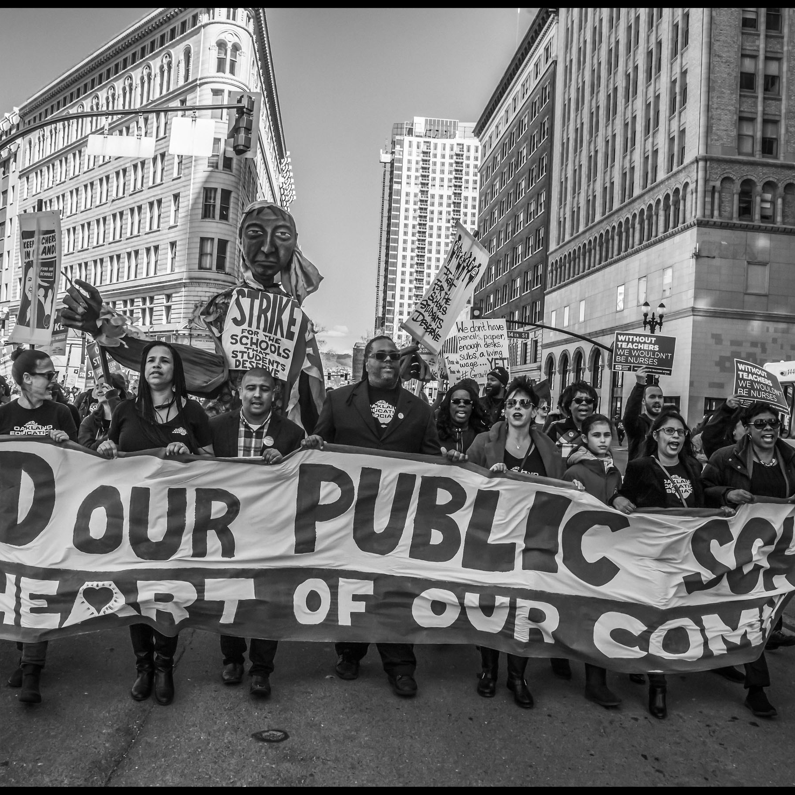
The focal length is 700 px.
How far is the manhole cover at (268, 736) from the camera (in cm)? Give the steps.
Opposite edges: (251, 735), (289, 736)
Actual size ≈ 19.1 cm
Size in the image = sqrt((289 - 251)^2 + (736 - 735)^2) = 38 px
Distance from the camera = focal length * actual size / size in the image = 700 * 19.1 / 38 = 351.8 cm
